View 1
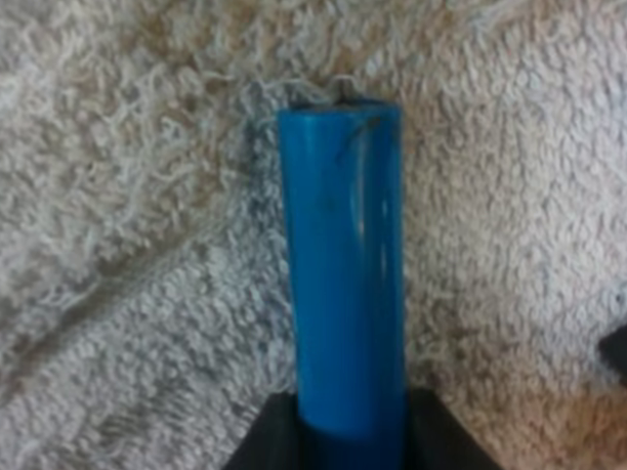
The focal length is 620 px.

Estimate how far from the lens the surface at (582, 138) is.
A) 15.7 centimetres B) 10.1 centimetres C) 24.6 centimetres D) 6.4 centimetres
B)
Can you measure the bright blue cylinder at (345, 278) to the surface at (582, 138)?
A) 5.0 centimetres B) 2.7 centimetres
A)
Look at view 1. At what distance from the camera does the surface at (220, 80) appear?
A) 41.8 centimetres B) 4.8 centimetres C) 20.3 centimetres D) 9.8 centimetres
D)
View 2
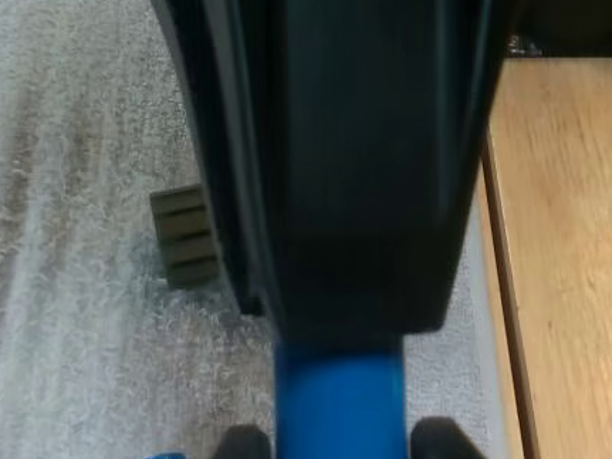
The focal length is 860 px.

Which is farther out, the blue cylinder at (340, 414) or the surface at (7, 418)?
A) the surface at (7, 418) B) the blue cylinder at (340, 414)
A)
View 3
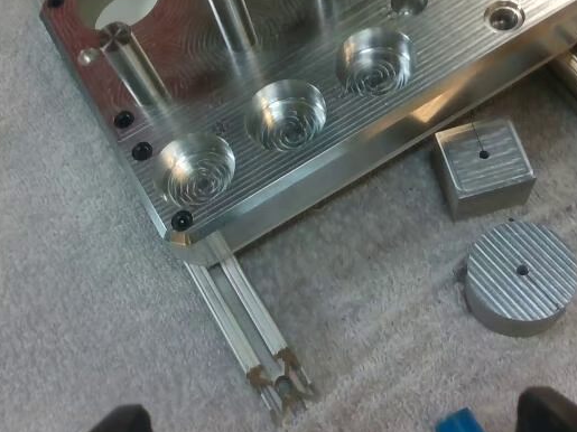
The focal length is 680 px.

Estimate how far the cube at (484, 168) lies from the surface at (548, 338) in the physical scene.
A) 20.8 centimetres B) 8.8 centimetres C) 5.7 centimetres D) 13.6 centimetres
B)
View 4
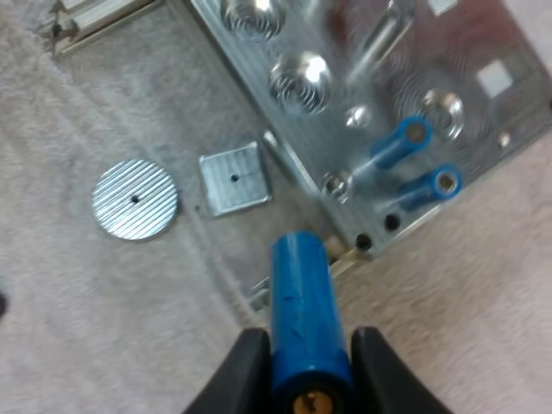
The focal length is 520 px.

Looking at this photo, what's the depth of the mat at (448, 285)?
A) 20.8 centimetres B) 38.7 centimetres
B)
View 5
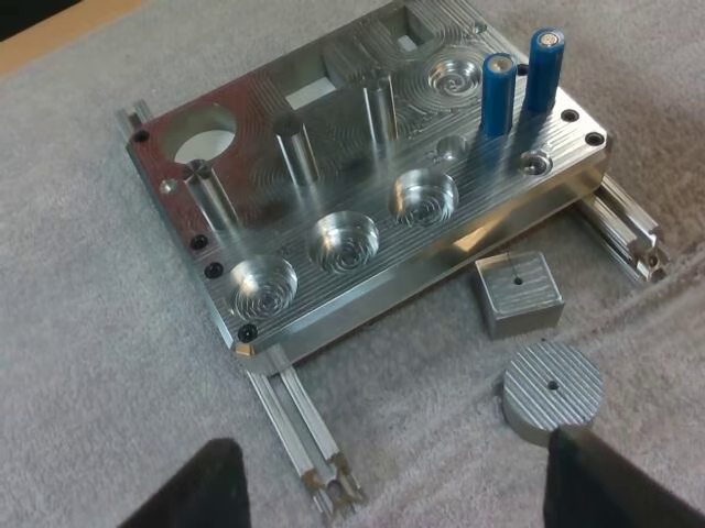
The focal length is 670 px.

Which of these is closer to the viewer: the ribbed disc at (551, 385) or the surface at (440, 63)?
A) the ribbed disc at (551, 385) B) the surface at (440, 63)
A)
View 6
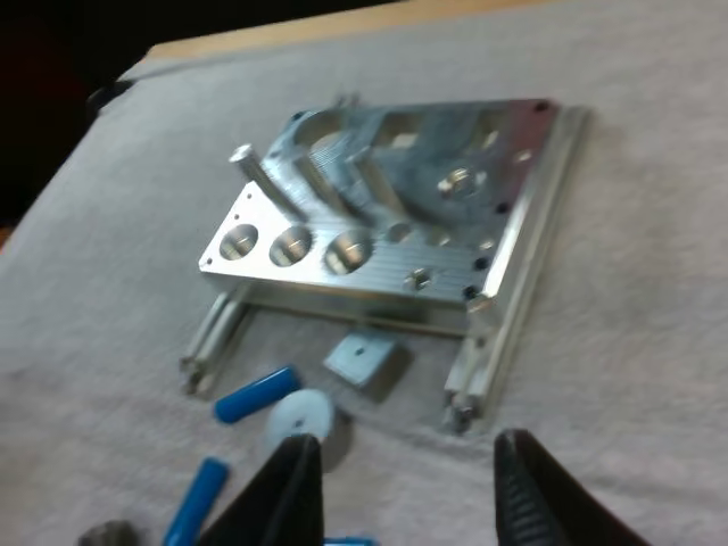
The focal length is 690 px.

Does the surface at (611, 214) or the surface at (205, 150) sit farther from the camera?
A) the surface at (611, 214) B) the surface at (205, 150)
B)
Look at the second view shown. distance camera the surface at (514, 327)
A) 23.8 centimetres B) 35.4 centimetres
B)
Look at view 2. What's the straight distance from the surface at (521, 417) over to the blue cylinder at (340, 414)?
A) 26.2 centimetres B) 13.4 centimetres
A)
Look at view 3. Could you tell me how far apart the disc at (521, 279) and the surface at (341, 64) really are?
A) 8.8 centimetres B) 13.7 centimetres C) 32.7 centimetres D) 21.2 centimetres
B)
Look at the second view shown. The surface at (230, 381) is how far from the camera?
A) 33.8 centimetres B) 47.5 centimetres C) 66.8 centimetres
A)
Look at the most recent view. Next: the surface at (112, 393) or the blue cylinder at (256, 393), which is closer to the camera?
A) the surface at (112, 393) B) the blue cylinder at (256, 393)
B)
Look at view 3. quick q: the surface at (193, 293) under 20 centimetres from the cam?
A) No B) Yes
A)
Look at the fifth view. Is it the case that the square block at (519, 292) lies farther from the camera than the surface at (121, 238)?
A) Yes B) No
B)
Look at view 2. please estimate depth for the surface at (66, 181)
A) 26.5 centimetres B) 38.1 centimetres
B)
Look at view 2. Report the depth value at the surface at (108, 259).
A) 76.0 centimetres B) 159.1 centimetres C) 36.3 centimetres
C)
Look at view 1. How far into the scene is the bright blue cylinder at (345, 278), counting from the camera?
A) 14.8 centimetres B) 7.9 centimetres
B)
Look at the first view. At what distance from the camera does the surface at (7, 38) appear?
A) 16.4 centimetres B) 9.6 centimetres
B)
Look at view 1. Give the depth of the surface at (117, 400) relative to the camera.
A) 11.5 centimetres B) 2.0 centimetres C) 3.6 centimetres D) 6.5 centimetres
A)
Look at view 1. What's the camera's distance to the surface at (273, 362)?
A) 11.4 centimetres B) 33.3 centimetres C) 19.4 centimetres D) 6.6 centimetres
A)
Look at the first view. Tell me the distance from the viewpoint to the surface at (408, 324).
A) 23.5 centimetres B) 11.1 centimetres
B)
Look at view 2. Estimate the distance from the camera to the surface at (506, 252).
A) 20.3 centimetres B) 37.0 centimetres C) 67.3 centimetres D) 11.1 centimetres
B)
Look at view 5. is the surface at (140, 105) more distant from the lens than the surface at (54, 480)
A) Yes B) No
A)
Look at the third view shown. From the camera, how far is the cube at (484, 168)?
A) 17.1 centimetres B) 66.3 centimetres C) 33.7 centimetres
C)
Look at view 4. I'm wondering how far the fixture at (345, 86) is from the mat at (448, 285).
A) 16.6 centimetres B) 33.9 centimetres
A)
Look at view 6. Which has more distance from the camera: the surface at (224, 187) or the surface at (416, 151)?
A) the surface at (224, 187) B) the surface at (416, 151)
A)
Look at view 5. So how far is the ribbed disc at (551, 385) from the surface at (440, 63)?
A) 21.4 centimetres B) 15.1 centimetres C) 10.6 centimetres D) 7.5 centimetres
A)
